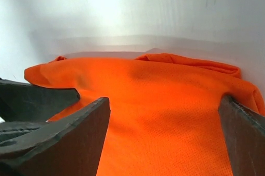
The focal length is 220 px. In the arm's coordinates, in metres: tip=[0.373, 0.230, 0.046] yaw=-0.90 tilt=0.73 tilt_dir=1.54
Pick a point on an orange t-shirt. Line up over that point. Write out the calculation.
Orange t-shirt: pixel (162, 119)
Spot straight below the gripper: (176, 89)
Gap right in the picture ≈ -0.010 m
Gap up in the picture ≈ -0.029 m
Picture right, in the arm's axes = (cos(yaw), sin(yaw)) = (cos(-0.90), sin(-0.90)) = (0.622, -0.783)
Picture up, in the arm's axes = (-sin(yaw), cos(yaw)) = (0.783, 0.622)
Move = gap right × picture right + gap up × picture up = -0.010 × (0.622, -0.783) + (-0.029) × (0.783, 0.622) = (-0.029, -0.010) m
Target = tip + move = (0.373, 0.230) + (-0.029, -0.010) = (0.344, 0.220) m
Length of the move = √((-0.029)² + (-0.010)²) = 0.031 m
Lined up to begin with (within 0.02 m)? 0.031 ≥ 0.02, so no
